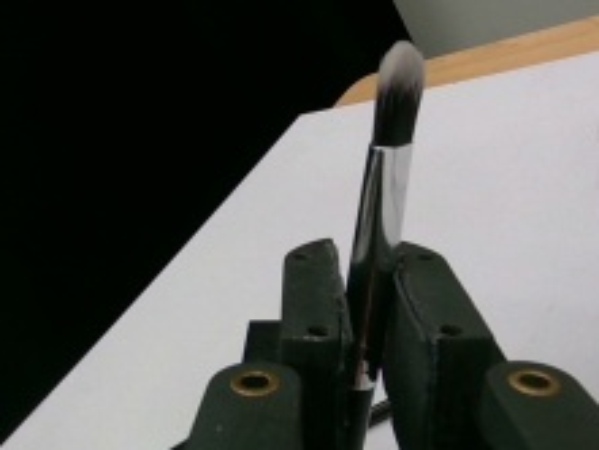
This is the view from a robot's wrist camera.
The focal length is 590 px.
(1) please estimate depth for pixel (177, 399)
Solution: Approx. 37.3 cm.
(2) How far back from the lens is pixel (578, 239)?
Solution: Approx. 27.9 cm.
(3) Looking at this photo, is pixel (597, 52) or pixel (326, 82) farther from where the picture was taken?
Solution: Pixel (326, 82).
(4) distance camera pixel (589, 55)
Solution: Approx. 39.7 cm.
(5) Say the depth of pixel (418, 25).
Solution: Approx. 172.5 cm.
